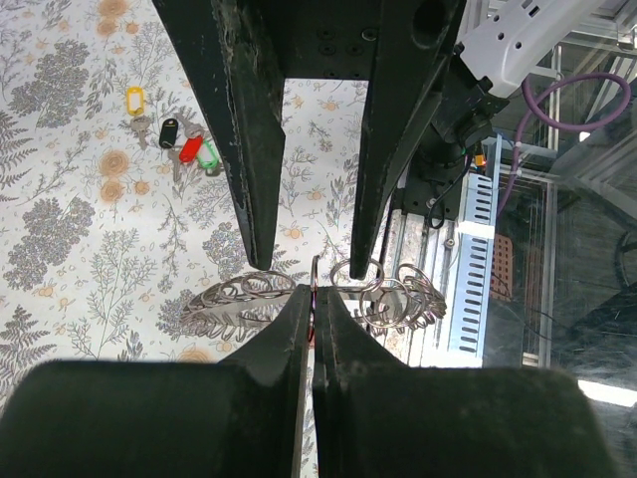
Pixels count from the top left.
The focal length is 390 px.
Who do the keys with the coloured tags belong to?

The photo can't tell me that.

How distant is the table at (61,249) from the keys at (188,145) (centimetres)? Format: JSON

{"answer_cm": 20.4}

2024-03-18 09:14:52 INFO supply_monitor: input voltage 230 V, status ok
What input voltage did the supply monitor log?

230 V

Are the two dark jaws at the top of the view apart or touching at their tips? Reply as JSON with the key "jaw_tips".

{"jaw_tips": "apart"}

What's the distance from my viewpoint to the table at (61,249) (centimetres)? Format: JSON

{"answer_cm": 47.4}

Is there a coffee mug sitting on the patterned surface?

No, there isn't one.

